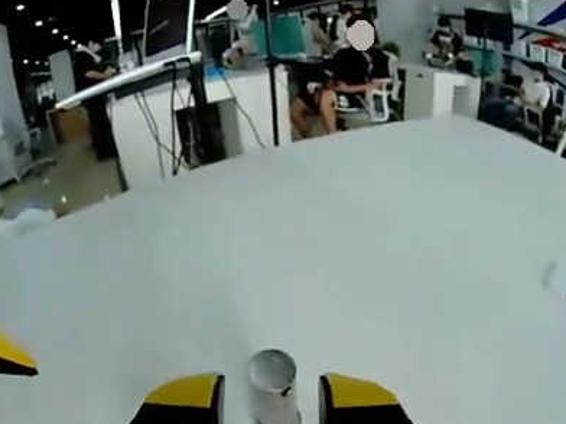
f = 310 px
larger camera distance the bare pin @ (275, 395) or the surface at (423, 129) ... the surface at (423, 129)
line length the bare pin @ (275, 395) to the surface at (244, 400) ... 7 cm
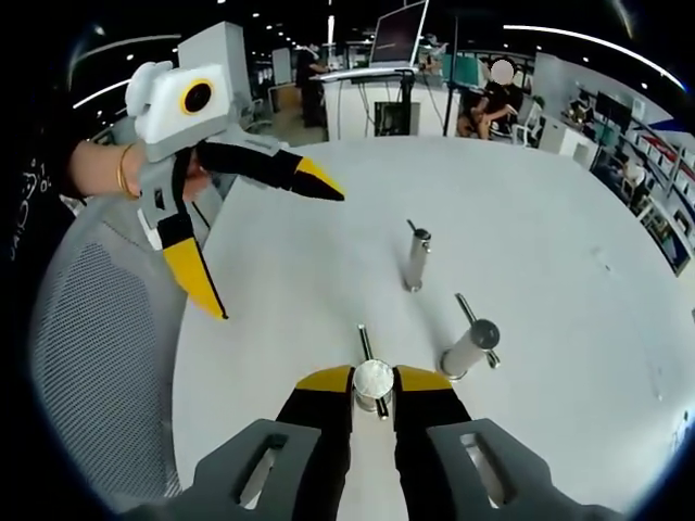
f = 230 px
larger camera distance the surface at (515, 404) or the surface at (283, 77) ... the surface at (283, 77)
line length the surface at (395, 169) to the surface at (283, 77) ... 458 cm
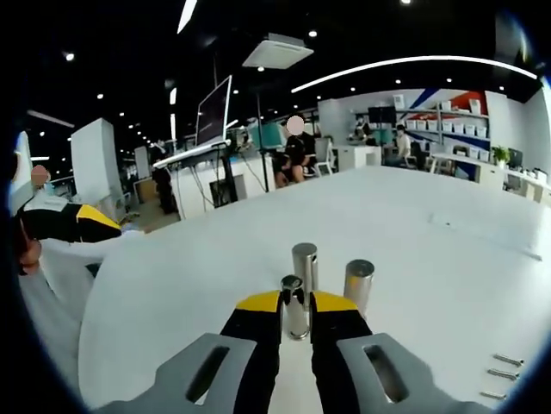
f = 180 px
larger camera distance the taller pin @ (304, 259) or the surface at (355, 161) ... the surface at (355, 161)
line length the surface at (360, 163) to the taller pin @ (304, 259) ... 349 cm
